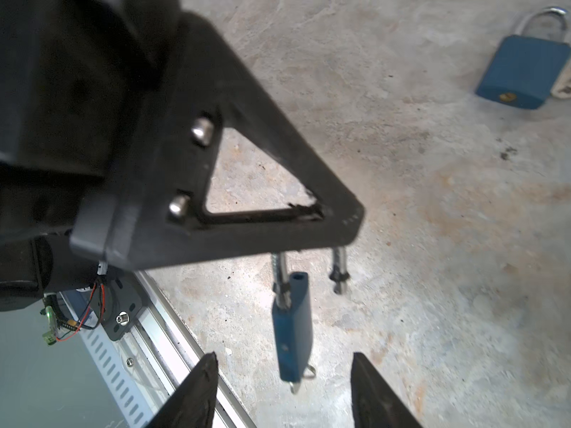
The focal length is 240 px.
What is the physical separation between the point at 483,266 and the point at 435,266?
0.033m

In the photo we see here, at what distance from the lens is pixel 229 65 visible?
0.070 m

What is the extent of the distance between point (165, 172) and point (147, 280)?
277 millimetres

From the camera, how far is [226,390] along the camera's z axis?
243 millimetres

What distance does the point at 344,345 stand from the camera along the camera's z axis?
0.710 ft

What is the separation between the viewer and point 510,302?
0.612 feet

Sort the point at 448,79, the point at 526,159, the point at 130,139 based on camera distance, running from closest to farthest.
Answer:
the point at 130,139 < the point at 526,159 < the point at 448,79

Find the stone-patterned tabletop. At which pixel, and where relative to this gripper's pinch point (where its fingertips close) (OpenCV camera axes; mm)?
(466, 260), offset (152, -21, 108)

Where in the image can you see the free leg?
[338, 273]

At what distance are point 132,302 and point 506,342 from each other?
36.8 centimetres

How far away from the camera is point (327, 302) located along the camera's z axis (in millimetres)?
226

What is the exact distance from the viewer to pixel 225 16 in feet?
0.998

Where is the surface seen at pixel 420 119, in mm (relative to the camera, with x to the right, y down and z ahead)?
(120, -78, 224)

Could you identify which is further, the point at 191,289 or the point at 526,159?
the point at 191,289

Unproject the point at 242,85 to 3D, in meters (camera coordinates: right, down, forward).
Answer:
(-0.013, -0.035, 0.072)

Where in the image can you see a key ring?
(297, 385)

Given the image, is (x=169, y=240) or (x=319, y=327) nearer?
(x=169, y=240)

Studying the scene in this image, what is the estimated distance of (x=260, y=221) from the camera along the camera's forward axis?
0.268ft

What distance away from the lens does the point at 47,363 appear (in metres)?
0.320

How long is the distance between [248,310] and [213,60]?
22.6 centimetres

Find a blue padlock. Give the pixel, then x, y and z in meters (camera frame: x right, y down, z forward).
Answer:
(293, 326), at (0.003, 0.046, 0.101)
